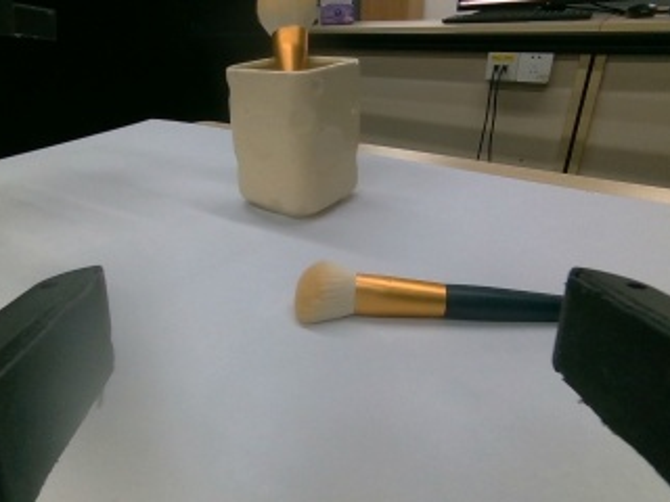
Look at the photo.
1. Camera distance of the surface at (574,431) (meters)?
Around 0.183 m.
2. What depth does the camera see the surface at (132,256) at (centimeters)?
Somewhere near 30.5 cm.
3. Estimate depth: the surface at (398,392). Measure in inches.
7.9 in.
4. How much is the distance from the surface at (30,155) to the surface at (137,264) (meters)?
Estimated: 0.369 m.
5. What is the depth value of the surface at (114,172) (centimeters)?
Roughly 46.4 cm from the viewpoint.
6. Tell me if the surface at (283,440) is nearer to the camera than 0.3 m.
Yes.
